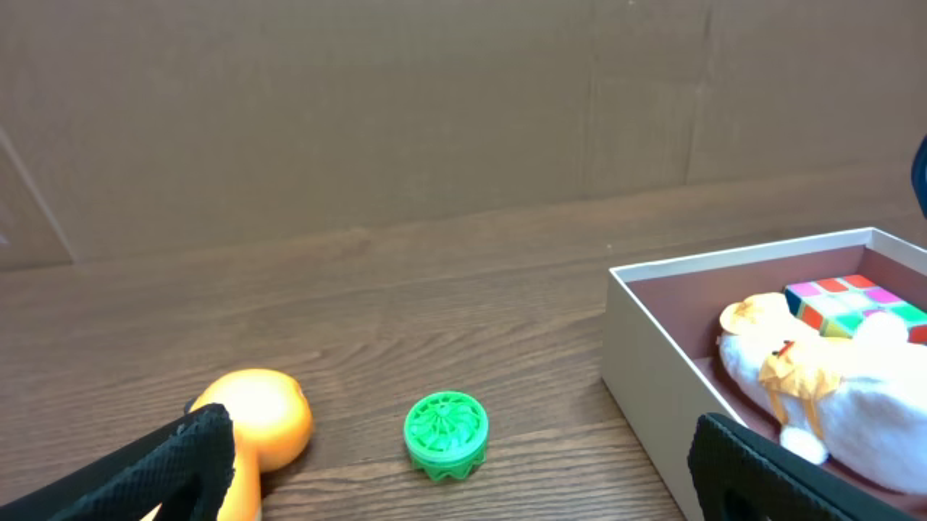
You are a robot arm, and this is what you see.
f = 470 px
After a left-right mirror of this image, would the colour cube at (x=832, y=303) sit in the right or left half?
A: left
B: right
A

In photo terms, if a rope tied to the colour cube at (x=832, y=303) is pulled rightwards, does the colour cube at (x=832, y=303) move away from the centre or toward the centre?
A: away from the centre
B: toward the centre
A

